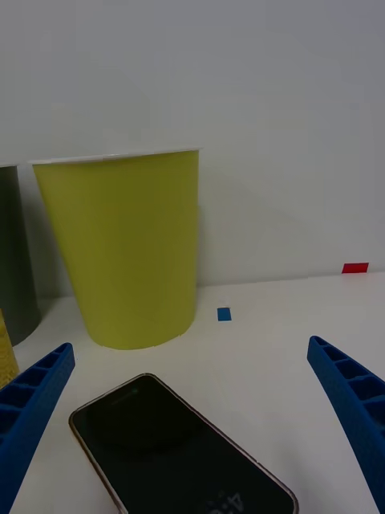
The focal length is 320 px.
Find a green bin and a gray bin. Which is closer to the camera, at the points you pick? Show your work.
Green bin: pixel (127, 248), depth ≈ 34.2 cm
Gray bin: pixel (12, 257), depth ≈ 39.5 cm
Comparison: 34.2 < 39.5
Closer: green bin
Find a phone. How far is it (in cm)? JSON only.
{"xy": [172, 449], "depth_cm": 21.3}
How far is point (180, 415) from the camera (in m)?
0.24
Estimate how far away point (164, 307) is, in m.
0.39
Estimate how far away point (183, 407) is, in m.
0.25
